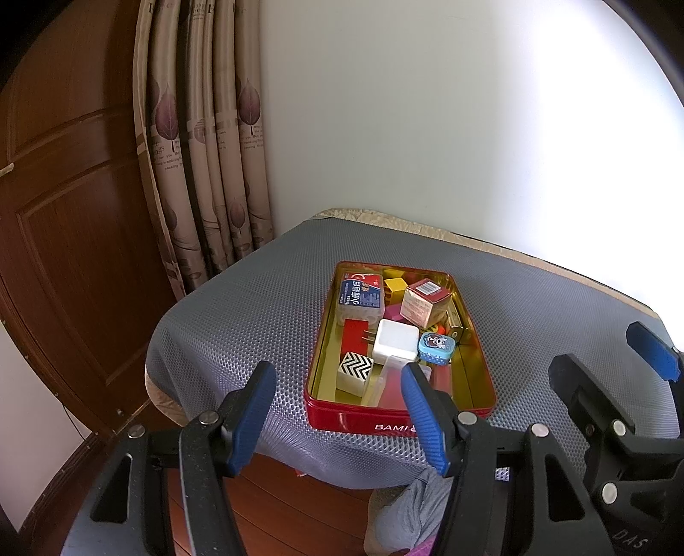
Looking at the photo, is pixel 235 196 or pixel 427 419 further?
pixel 235 196

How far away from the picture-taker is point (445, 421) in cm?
7.5

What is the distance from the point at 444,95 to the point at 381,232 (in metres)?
0.414

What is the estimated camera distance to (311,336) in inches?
13.80

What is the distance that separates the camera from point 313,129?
0.686 meters

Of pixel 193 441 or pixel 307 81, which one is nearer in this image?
pixel 193 441

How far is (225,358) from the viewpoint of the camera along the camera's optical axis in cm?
30.9

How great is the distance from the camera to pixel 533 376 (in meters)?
0.294

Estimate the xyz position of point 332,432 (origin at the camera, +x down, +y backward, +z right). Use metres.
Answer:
(0.140, -0.239, -0.005)

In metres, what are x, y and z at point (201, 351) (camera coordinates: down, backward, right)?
(0.081, -0.321, -0.187)

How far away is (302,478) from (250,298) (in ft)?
1.941

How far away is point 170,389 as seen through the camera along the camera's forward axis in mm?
419

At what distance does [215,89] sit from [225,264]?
1.899ft

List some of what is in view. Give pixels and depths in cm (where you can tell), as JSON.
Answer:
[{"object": "small blue tin", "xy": [435, 347], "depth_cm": 27.0}, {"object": "blue-labelled case", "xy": [360, 295], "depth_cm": 35.0}, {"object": "white charger", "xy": [395, 340], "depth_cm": 28.7}, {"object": "wooden door", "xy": [64, 214]}, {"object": "black-and-white zigzag block", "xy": [355, 371], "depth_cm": 25.2}, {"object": "patterned curtain", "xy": [201, 149], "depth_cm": 58.4}]

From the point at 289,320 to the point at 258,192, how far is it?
0.620 m

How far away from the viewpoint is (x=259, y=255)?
1.744 feet

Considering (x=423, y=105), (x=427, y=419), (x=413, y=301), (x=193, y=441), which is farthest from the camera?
(x=423, y=105)

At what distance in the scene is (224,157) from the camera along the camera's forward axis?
67.8 centimetres
